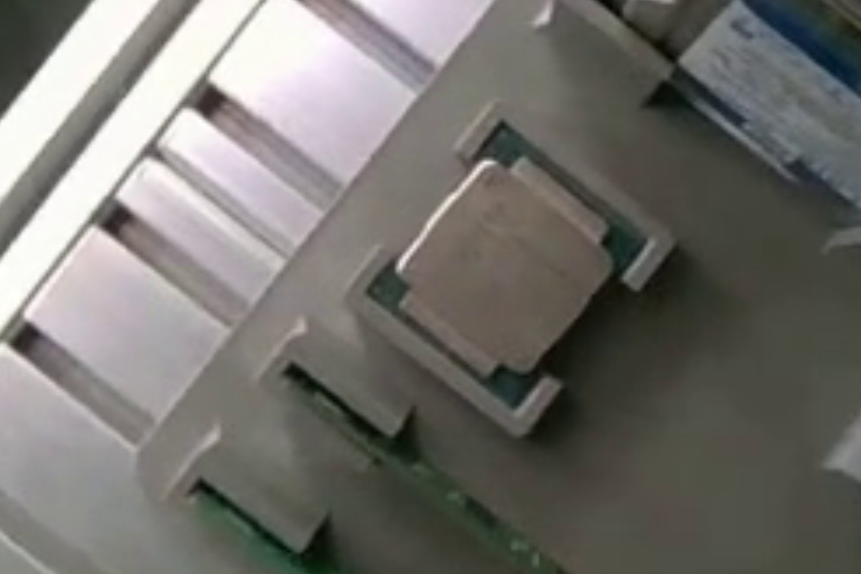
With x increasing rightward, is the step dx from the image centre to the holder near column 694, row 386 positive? Yes.
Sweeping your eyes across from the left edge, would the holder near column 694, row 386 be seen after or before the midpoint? After.
